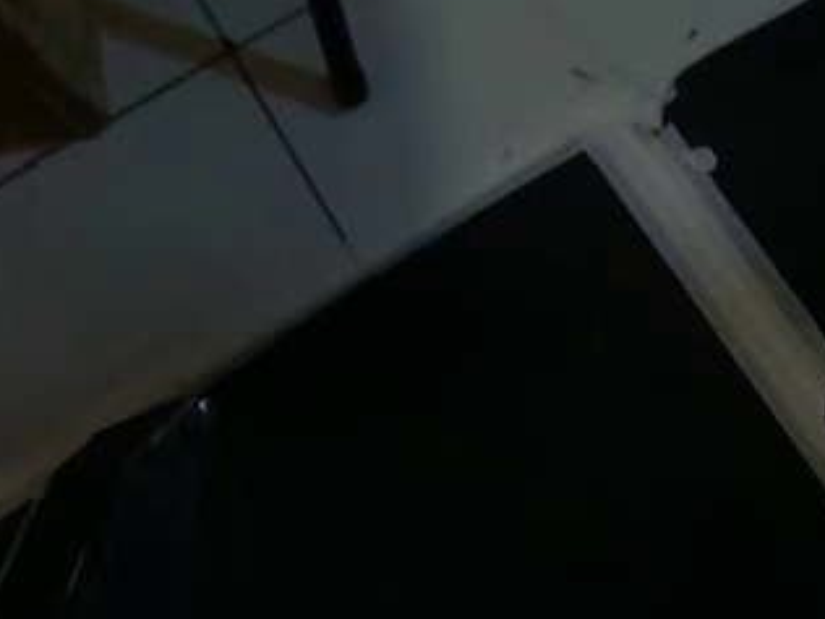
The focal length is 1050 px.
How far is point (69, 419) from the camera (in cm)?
72.2
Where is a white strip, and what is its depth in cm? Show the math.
Position in the image: (653, 171)
Edge pixels: (718, 332), (786, 284)
Size in the image = sqrt((786 - 718)^2 + (332 - 284)^2) = 83 px
Real size ≈ 5.8 cm
Distance from the camera = focal length * real size / size in the image = 1050 * 5.8 / 83 = 73.4 cm
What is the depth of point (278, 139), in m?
0.751
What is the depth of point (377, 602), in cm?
69.5
